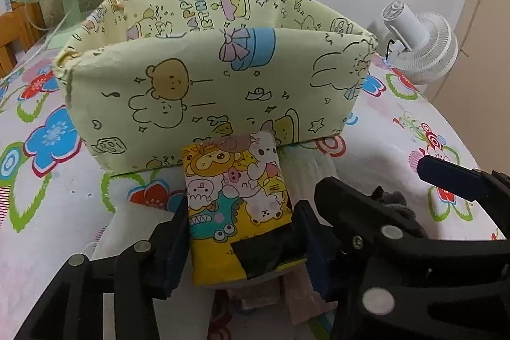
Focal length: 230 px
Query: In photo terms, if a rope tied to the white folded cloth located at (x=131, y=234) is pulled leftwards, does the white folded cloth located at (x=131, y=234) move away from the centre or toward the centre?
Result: Away from the centre.
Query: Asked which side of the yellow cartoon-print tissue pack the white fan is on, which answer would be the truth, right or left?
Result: Right.
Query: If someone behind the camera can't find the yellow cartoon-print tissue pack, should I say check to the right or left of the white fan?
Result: Left.
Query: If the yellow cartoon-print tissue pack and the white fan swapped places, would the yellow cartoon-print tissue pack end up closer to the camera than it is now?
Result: No.
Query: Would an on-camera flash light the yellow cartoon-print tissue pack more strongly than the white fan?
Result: Yes.
